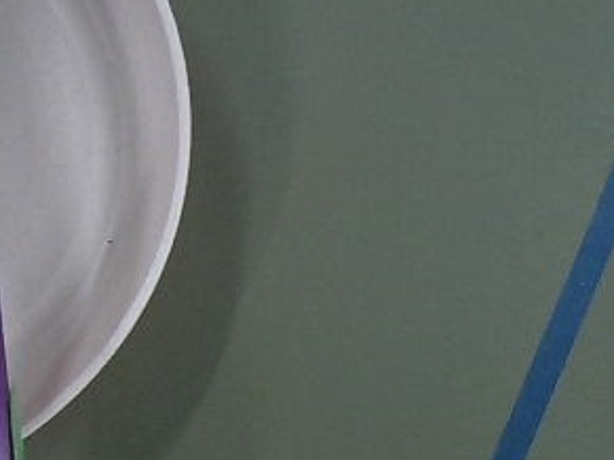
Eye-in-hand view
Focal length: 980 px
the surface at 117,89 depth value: 11 inches
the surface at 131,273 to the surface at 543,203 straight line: 5 inches
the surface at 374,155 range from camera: 12 inches
